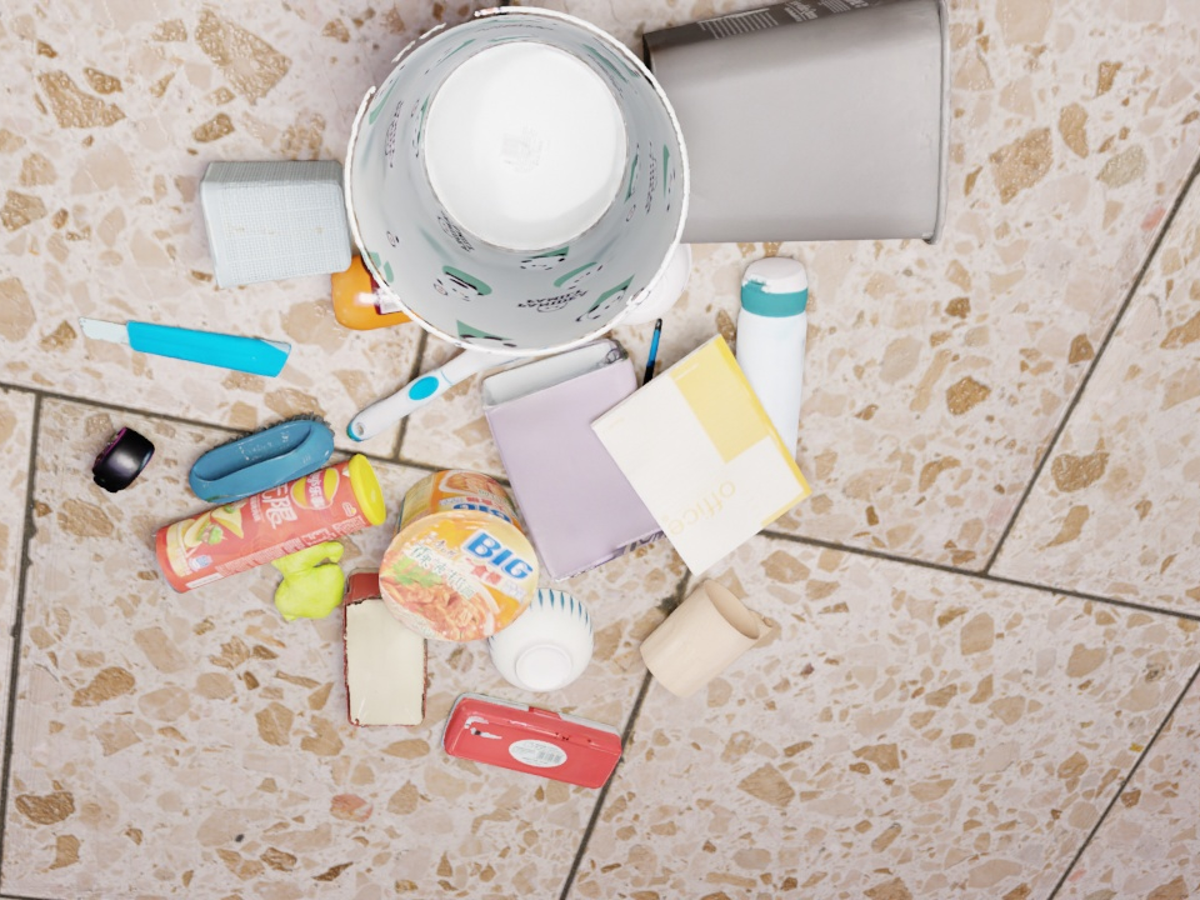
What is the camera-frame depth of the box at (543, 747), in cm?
130.6
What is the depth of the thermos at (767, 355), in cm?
110.3
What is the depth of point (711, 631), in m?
1.205
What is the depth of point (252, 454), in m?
1.052
